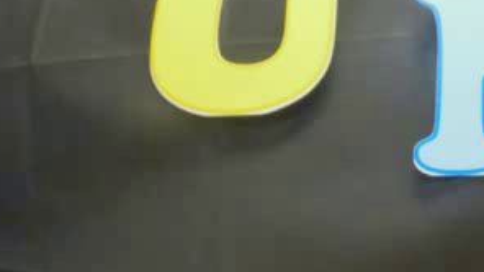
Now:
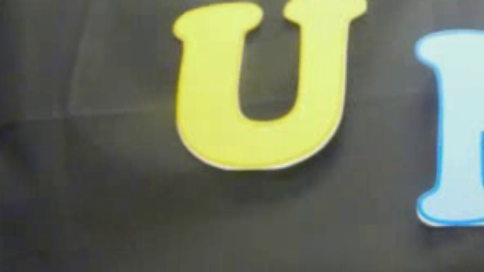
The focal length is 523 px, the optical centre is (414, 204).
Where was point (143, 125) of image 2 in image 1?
[113, 71]
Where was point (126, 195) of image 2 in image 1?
[95, 148]
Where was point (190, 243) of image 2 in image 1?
[165, 198]
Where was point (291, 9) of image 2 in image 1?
out of view
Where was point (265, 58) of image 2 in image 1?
out of view
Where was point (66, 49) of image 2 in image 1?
out of view
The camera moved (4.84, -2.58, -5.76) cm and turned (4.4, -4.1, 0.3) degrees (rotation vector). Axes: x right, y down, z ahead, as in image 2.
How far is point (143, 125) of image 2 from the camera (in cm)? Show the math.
Match in image 1: (113, 71)
Lens distortion: too large to triangulate
Estimated depth ≈ 87.9 cm
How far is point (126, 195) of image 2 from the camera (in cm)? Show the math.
Match in image 1: (95, 148)
Lens distortion: too large to triangulate
Estimated depth ≈ 87.4 cm
